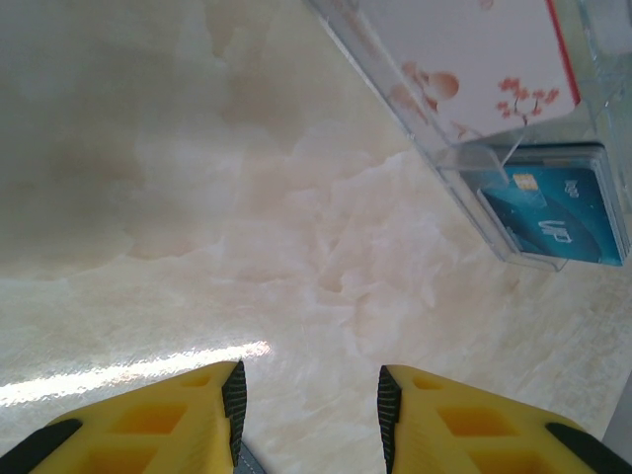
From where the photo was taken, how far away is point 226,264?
13.4cm

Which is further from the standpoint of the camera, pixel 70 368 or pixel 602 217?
pixel 602 217

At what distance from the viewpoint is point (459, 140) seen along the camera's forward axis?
159 mm

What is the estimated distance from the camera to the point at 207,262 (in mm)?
130

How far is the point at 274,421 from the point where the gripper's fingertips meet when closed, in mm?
91

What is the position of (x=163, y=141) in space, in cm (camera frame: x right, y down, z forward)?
(-4.2, -2.8, 11.1)

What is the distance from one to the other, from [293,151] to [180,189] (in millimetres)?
41

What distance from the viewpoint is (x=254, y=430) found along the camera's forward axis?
16.6cm

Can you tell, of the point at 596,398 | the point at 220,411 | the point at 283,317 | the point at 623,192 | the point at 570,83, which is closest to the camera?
the point at 220,411

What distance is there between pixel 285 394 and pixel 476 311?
134 mm

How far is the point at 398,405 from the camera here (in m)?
0.080

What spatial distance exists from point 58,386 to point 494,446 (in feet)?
0.392

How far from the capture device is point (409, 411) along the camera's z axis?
0.071 metres

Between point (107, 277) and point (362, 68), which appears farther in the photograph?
point (362, 68)

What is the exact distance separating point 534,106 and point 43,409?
0.186 meters

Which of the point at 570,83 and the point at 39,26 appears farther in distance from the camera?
the point at 570,83

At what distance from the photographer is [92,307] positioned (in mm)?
114

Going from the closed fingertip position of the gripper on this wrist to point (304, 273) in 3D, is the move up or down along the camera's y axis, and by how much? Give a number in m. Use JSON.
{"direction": "up", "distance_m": 0.021}

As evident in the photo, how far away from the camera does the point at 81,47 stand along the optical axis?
94mm

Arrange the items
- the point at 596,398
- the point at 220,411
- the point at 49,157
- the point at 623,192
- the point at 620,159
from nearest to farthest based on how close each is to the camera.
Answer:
the point at 220,411 < the point at 49,157 < the point at 620,159 < the point at 623,192 < the point at 596,398

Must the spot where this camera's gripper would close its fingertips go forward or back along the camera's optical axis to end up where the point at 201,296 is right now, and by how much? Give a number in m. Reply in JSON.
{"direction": "forward", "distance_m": 0.039}

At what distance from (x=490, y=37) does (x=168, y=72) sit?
96mm

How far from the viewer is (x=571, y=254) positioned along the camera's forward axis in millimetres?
206

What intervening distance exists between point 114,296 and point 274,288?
5.6 centimetres

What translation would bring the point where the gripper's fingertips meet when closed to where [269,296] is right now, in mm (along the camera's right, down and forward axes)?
(-16, -13, 55)

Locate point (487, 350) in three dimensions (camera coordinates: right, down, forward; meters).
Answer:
(0.120, 0.074, 0.261)

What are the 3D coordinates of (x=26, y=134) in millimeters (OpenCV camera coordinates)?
(-69, -26, 94)
